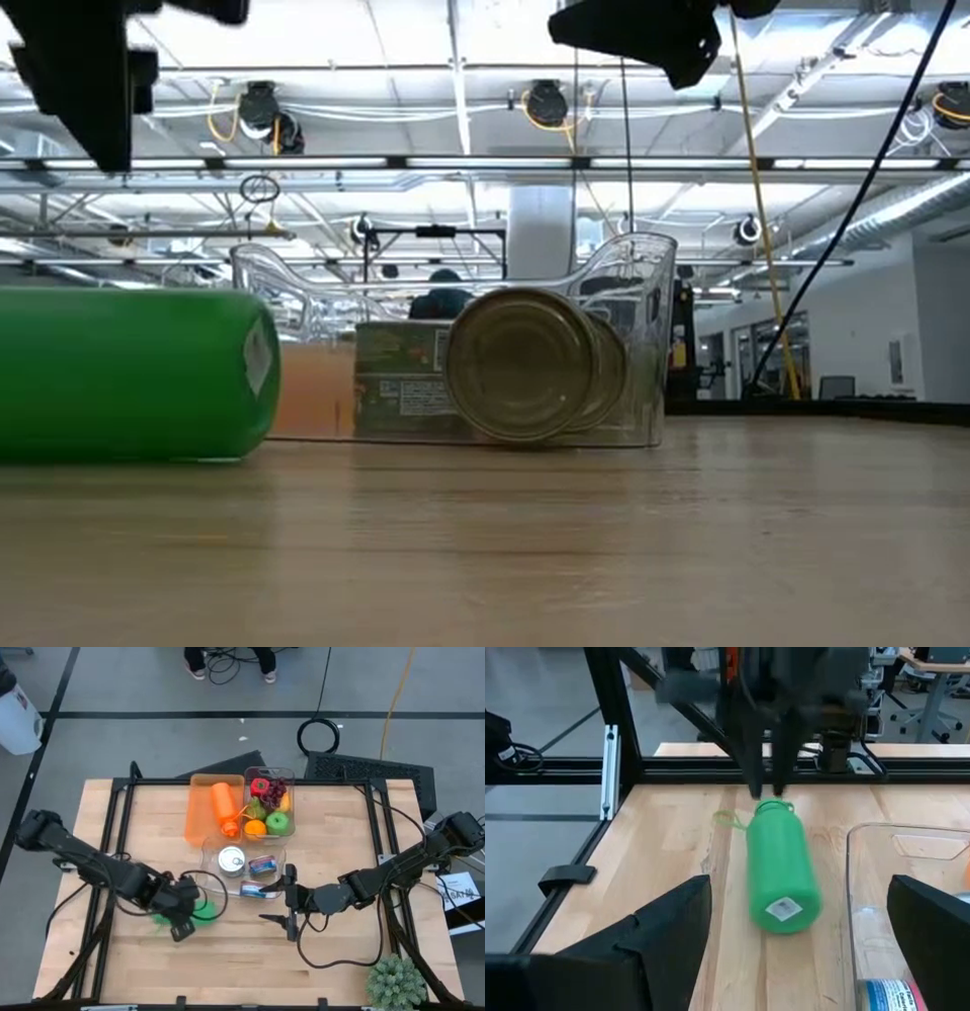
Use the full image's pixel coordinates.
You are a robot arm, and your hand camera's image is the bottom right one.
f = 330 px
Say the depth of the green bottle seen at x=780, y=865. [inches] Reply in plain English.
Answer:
12.5 inches or so.
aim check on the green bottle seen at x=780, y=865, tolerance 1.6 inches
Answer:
Nope.
